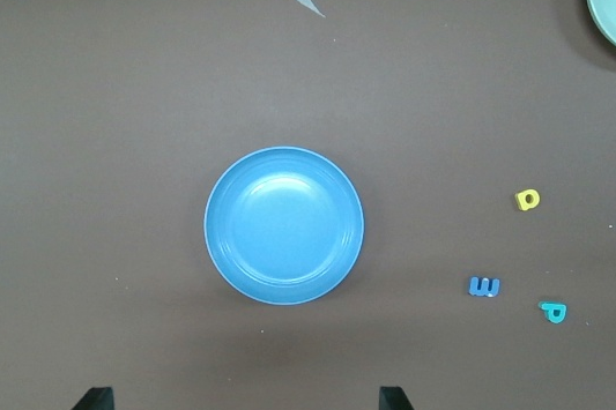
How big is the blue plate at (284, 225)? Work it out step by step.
Actual size ≈ 19.6 cm
Edge pixels: (205, 225), (363, 225)
Size in pixels = 363 − 205 = 158 px
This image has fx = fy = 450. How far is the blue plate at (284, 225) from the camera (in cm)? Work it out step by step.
Depth = focal length × actual size ÷ size in pixels = 450 × 19.6 ÷ 158 = 55.8 cm
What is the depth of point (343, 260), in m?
0.562
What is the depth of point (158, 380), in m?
0.608
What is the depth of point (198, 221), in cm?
58.5
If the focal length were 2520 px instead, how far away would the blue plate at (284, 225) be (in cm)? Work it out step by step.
Depth = focal length × actual size ÷ size in pixels = 2520 × 19.6 ÷ 158 = 312.6 cm
